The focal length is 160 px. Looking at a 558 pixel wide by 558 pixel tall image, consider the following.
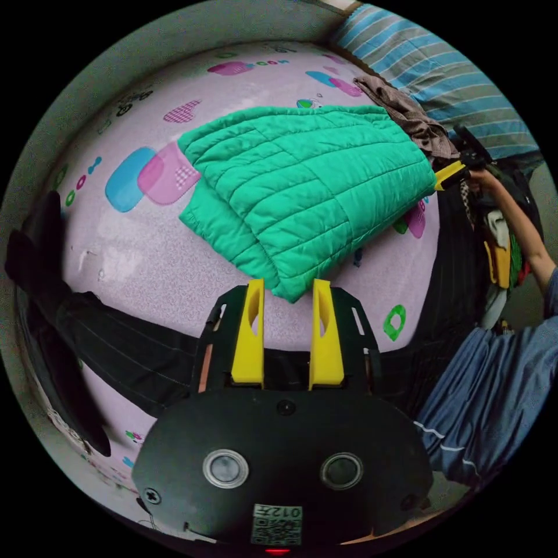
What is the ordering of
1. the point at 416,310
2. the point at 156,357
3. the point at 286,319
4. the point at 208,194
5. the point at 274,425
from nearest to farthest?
the point at 274,425
the point at 156,357
the point at 208,194
the point at 286,319
the point at 416,310

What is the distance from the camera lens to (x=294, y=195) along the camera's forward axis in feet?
0.482

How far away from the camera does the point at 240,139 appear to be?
14.6cm

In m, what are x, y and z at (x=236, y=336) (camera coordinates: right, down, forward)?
(-0.023, 0.027, 0.078)

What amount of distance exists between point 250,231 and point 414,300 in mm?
395

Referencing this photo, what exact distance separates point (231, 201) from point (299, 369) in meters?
0.204

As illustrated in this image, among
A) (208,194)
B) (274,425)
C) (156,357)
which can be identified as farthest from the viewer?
(208,194)

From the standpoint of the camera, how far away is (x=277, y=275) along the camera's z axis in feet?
0.592

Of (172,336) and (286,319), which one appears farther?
(286,319)

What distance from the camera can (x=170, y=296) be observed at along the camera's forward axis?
0.197 meters

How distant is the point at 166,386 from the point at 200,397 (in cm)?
13.2

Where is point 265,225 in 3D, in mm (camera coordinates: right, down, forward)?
(-16, -56, 151)

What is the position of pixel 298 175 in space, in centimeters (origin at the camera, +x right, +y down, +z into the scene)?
(1.7, -11.2, 14.7)

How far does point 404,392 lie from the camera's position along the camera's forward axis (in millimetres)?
178

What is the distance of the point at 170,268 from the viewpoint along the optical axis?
19.5cm

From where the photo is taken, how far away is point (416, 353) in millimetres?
234

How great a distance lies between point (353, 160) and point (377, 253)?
183mm

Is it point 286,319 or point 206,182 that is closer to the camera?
point 206,182

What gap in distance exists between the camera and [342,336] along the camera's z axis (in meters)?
0.079

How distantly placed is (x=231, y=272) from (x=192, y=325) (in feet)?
0.308

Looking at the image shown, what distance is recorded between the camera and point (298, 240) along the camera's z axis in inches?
6.03

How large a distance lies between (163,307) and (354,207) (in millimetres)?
277

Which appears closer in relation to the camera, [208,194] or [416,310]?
[208,194]
